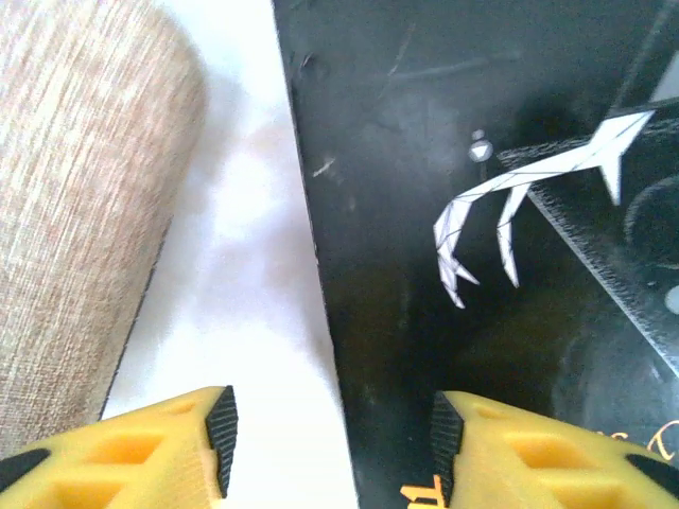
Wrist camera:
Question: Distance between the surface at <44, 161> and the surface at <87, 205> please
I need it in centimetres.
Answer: approx. 1.0 cm

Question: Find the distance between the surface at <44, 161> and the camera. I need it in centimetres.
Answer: approx. 7.1 cm

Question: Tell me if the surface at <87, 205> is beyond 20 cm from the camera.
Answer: nope

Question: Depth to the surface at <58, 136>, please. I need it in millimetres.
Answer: approx. 71 mm

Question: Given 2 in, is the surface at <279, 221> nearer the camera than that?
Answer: nope

